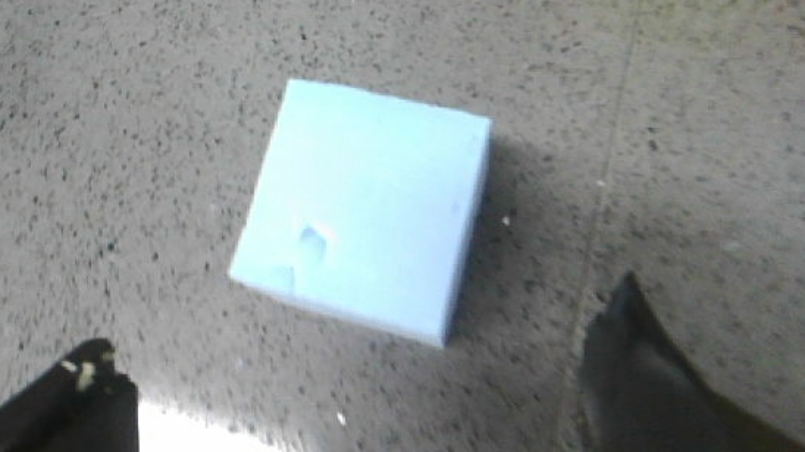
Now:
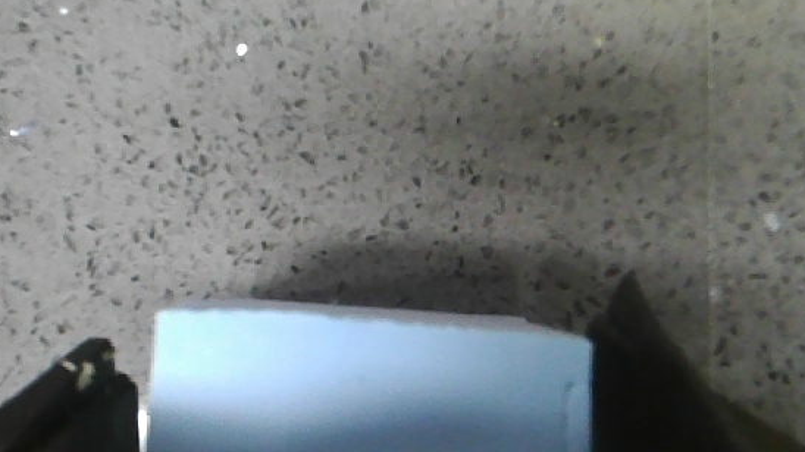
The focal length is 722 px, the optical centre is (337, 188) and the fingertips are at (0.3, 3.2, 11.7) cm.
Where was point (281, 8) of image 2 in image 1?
out of view
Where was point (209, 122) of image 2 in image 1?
[323, 39]
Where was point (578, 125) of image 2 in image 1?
[543, 72]
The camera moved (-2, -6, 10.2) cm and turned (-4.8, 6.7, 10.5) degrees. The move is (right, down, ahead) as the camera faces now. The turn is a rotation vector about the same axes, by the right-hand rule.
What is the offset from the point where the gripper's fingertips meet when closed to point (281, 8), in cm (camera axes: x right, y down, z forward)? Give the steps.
In image 1: out of view, so can't triangulate
Depth ≈ 17.0 cm
Right of the camera = (x - centre x) × depth / focal length = (281 - 337) × 17.0 / 722 = -1.3 cm
Down from the camera = (y - centre y) × depth / focal length = (8 - 188) × 17.0 / 722 = -4.2 cm
From the fingertips = (right, down, depth) - fingertips = (-1.3, -4.2, 17.0) - (0.3, 3.2, 11.7) = (-1.6, -7.4, 5.3) cm
Between the fingers? no
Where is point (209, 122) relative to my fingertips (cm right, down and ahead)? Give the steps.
In image 1: (323, 39)
Lens distortion: small
Without the rotation = (323, 39) rotated by (4.8, -6.7, -10.5) degrees = (204, -14)
Parallax in y = -14 - 122 = -136 px
Pixels from centre = -14 - 188 = -202 px
Depth = (focal length × move down - pixels from centre × move ahead) / parallax = (722 × (-6) - (-202) × 10.2) / (-136) = (-4332 - (-2060.4)) / (-136) = -2271.6 / (-136) = 16.7 cm
Right of the camera = (x - centre x) × depth / focal length = (209 - 337) × 16.7 / 722 = -3.0 cm
Down from the camera = (y - centre y) × depth / focal length = (122 - 188) × 16.7 / 722 = -1.5 cm
From the fingertips = (right, down, depth) - fingertips = (-3.0, -1.5, 16.7) - (0.3, 3.2, 11.7) = (-3.3, -4.7, 5.0) cm
Between the fingers? no
